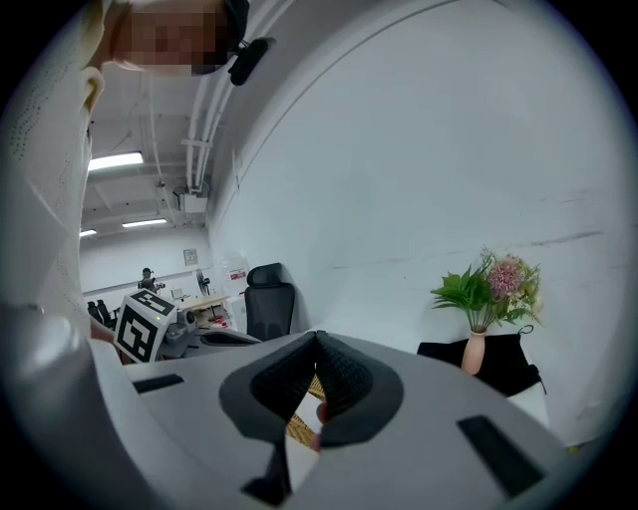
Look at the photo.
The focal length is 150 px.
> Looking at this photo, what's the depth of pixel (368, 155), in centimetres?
approx. 49.5 cm
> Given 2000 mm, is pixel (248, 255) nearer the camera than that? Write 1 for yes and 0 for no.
1
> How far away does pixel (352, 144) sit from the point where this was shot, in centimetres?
approx. 53.0 cm
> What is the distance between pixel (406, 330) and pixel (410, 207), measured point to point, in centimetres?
approx. 43.1 cm
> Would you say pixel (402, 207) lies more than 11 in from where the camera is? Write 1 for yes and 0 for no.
1
